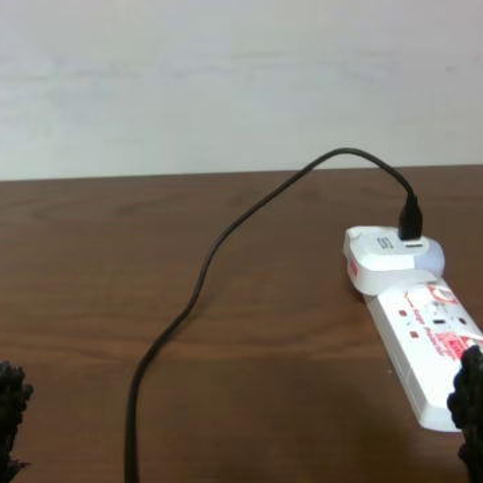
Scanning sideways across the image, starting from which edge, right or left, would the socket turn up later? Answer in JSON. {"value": "left"}
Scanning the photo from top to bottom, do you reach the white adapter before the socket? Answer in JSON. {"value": "yes"}
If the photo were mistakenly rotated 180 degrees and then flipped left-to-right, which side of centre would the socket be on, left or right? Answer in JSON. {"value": "right"}
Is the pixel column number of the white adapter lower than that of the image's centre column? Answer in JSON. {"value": "no"}
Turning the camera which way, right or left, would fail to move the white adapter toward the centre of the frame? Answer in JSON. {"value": "left"}
